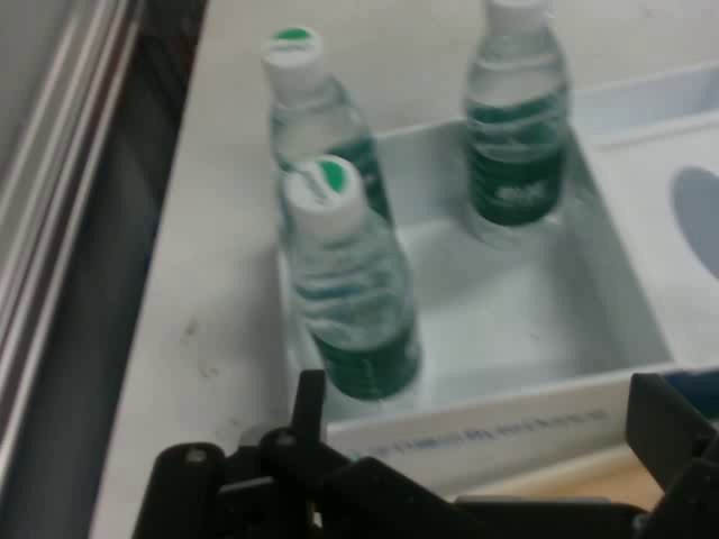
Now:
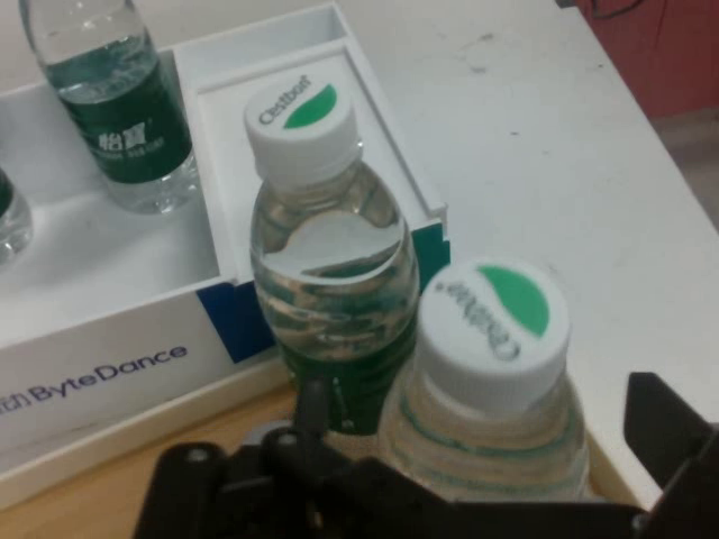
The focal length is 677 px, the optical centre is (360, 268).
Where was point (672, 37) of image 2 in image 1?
out of view
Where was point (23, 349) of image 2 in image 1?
[491, 405]
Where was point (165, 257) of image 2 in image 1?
[529, 297]
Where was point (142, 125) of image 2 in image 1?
[544, 181]
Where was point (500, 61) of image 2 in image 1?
out of view
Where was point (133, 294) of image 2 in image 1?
[504, 331]
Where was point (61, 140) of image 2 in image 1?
[431, 172]
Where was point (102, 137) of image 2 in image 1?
[505, 189]
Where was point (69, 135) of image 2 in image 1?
[440, 168]
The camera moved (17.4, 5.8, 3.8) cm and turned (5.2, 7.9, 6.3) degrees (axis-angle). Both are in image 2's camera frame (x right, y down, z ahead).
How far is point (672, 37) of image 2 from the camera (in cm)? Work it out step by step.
Match in image 1: out of view, so can't triangulate
Estimated depth ≈ 110.0 cm
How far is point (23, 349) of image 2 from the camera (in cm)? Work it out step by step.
Match in image 1: (491, 405)
Lens distortion: small
Without the rotation = (491, 405) rotated by (-5.2, -7.9, -6.3) degrees = (416, 457)
Disparity in x = 416 − 23 = 393 px
Pixels from centre = 416 − 360 = 56 px
Depth = (focal length × move right − pixels from centre × move ahead) / disparity = (677 × 17.4 − 56 × 3.8) / 393 = (11779.8 − 212.8) / 393 = 11567 / 393 = 29.4 cm
